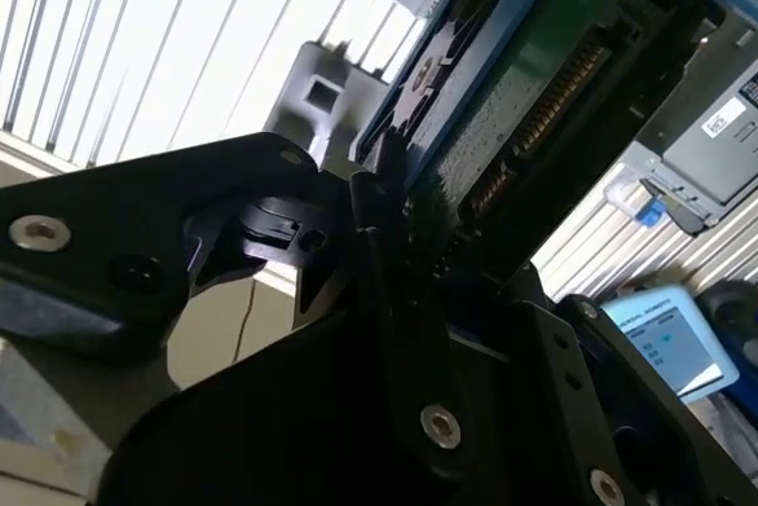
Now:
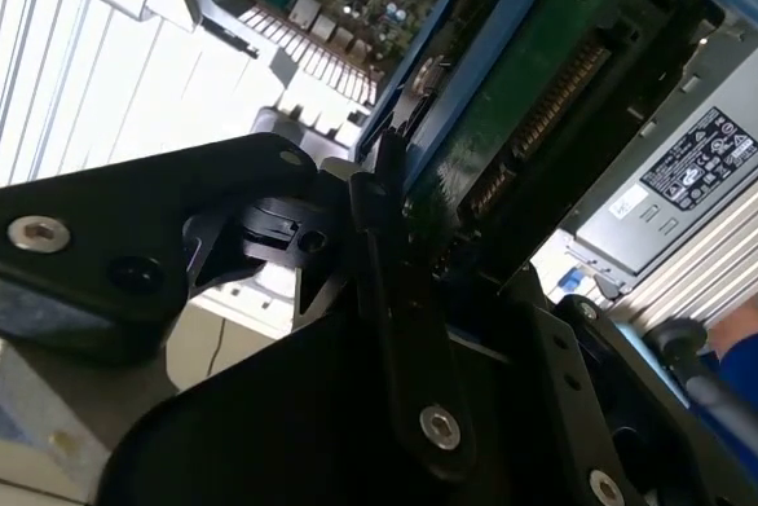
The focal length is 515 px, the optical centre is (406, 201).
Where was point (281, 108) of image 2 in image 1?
[326, 42]
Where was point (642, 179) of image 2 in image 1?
[741, 90]
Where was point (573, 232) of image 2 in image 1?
[660, 153]
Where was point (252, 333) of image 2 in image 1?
[284, 296]
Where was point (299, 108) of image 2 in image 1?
[345, 43]
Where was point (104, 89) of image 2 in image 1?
[137, 21]
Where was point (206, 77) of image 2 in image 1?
[247, 6]
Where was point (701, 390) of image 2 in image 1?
out of view
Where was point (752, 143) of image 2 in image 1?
out of view
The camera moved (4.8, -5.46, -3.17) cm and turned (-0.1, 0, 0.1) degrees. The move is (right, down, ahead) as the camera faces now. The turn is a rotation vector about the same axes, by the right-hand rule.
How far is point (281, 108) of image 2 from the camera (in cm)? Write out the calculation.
Match in image 1: (326, 42)
Lens distortion: small
Corrected for the turn = (326, 42) rotated by (0.1, 0, -0.1) degrees = (326, 41)
Parallax in y = 41 − 108 = -67 px
Pixels from centre = 41 − 201 = -160 px
Depth = (focal length × move down − pixels from centre × move ahead) / parallax = (515 × (-5.46) − (-160) × (-3.17)) / (-67) = (-2811.9 − 507.2) / (-67) = -3319.1 / (-67) = 49.5 cm
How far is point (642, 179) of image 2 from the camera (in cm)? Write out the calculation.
Match in image 1: (741, 90)
Lens distortion: small
Corrected for the turn = (741, 90) rotated by (0.1, 0, -0.1) degrees = (741, 88)
Parallax in x = 741 − 642 = 99 px
Pixels from centre = 741 − 406 = 335 px
Depth = (focal length × move right − pixels from centre × move ahead) / parallax = (515 × 4.8 − 335 × (-3.17)) / 99 = (2472 − (-1061.95)) / 99 = 3533.95 / 99 = 35.7 cm
